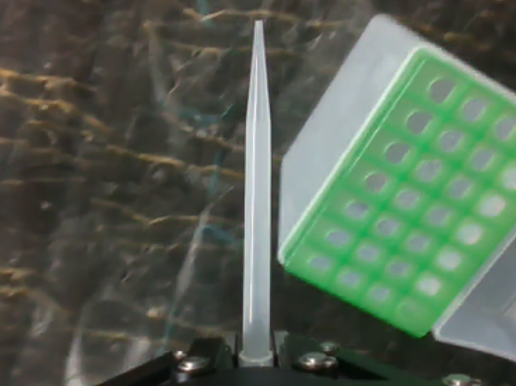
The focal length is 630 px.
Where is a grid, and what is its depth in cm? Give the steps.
Position in the image: (456, 157)
Edges: (357, 305), (501, 92)
Apparent size = √((501 − 357)² + (305 − 92)²) = 257 px
Physical size ≈ 12.0 cm
Depth = focal length × physical size ÷ apparent size = 630 × 12.0 ÷ 257 = 29.4 cm
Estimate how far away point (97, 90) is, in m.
0.418
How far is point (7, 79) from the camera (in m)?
0.417
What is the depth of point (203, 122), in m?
0.424
